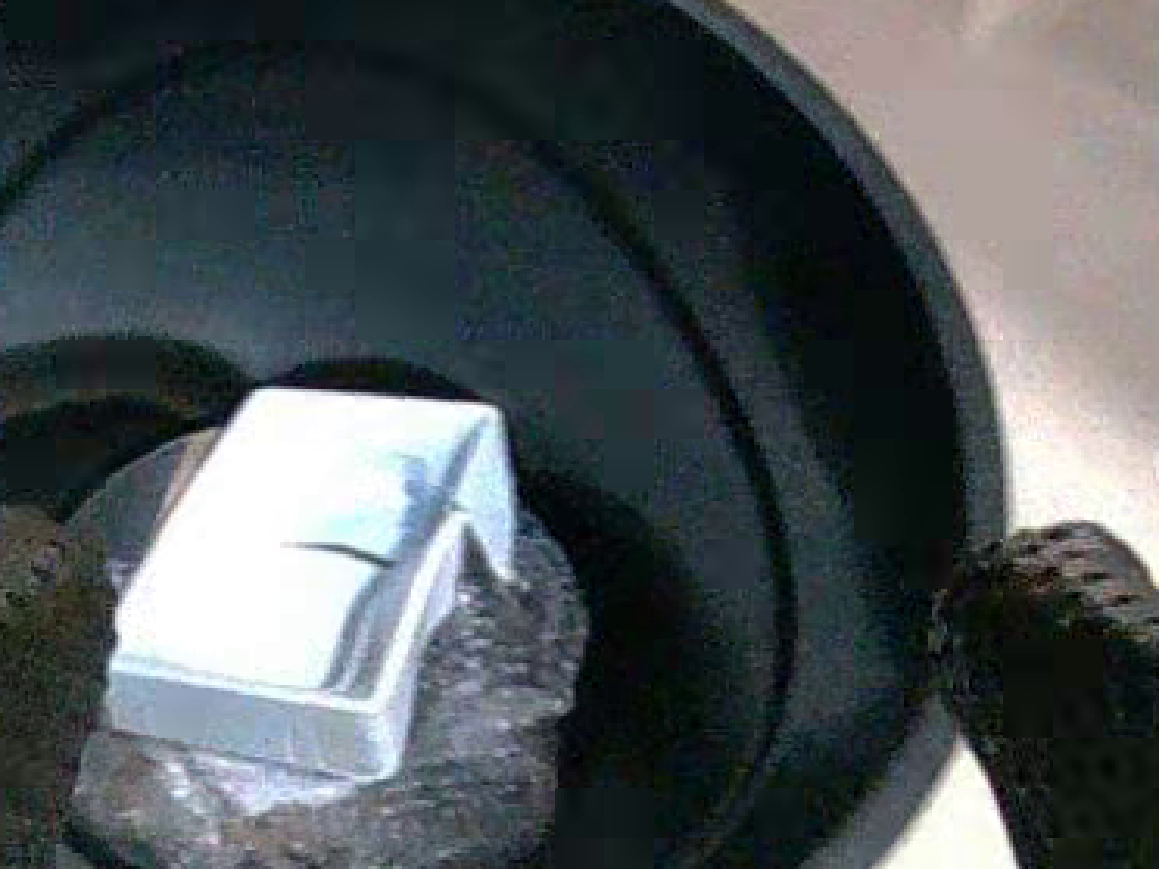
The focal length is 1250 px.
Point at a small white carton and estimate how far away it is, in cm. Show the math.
Location: (294, 571)
Edges: (289, 769), (343, 393)
Size in the image = √((343 - 289)² + (769 - 393)²) = 380 px
Actual size ≈ 12.0 cm
Depth = focal length · actual size / size in the image = 1250 · 12.0 / 380 = 39.5 cm
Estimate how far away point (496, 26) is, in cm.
29.5
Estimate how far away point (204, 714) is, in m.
0.383
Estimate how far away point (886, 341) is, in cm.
27.4
